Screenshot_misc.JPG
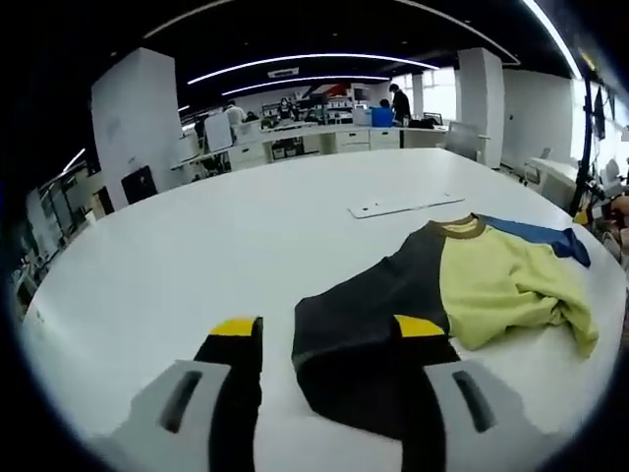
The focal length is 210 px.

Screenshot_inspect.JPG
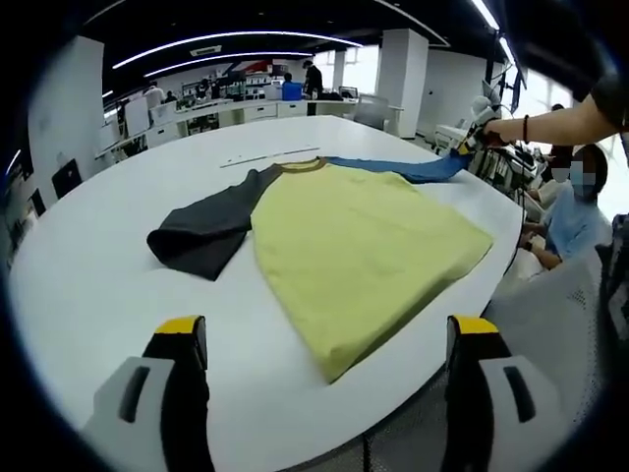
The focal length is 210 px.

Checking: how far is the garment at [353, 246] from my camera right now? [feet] 0.9
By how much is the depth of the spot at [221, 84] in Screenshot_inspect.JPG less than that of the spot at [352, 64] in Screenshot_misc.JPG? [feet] 2.5
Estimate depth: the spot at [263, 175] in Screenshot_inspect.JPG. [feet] 1.4
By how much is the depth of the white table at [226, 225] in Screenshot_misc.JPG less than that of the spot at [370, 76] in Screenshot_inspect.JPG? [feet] 12.9
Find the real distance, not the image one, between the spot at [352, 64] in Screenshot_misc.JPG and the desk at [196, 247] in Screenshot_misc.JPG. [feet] 22.8
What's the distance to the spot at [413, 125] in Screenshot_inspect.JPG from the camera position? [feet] 13.1
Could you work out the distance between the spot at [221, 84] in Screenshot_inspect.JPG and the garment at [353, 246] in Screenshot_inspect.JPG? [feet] 20.4
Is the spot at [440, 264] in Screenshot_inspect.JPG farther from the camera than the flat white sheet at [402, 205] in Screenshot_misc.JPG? no
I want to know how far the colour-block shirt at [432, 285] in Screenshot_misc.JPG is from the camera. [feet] 0.7
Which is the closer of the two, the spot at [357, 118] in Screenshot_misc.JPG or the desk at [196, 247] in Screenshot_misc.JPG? desk at [196, 247] in Screenshot_misc.JPG
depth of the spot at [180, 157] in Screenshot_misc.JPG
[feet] 5.9
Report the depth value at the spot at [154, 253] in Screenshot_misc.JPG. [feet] 1.2
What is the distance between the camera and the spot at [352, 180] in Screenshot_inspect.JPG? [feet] 1.4
